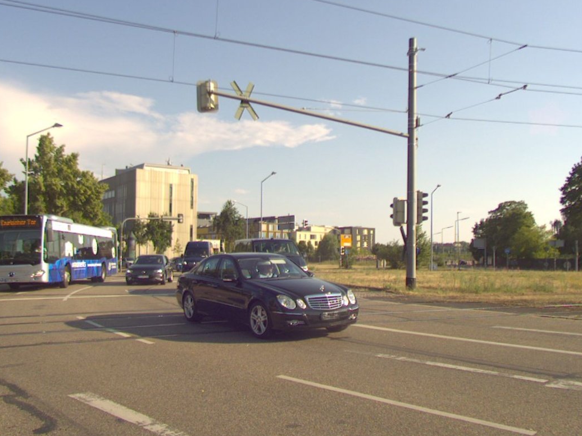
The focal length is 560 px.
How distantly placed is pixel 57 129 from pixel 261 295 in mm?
32580

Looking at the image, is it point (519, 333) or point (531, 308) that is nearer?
point (519, 333)

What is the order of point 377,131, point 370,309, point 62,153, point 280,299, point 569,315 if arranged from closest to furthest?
point 280,299, point 569,315, point 370,309, point 377,131, point 62,153

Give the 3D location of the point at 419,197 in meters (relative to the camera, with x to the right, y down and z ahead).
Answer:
(4.47, -0.68, 19.92)

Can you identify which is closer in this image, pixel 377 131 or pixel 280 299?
pixel 280 299

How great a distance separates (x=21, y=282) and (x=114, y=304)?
7.00 m

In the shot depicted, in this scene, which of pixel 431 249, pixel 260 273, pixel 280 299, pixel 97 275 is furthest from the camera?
pixel 431 249

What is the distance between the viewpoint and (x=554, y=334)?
10.3 meters

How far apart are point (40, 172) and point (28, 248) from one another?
65.4 ft

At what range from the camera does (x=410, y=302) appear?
17315mm

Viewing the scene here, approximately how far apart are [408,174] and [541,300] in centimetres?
579

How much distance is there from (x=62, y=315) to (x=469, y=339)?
31.5ft

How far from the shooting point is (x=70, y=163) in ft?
137

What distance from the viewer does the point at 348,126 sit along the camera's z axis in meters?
18.8

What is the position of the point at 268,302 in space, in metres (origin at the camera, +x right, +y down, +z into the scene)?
(-0.40, 1.41, 9.55)

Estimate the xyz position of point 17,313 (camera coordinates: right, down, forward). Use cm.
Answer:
(-717, 243, 1423)

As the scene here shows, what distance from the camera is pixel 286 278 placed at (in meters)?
11.4

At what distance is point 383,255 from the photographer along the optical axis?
7911cm

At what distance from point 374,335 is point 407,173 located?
1073 centimetres

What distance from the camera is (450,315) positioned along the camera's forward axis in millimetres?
13478

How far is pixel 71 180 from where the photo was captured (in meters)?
41.3

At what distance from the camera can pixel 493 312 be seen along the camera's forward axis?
14.0 m

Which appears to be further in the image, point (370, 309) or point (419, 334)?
point (370, 309)
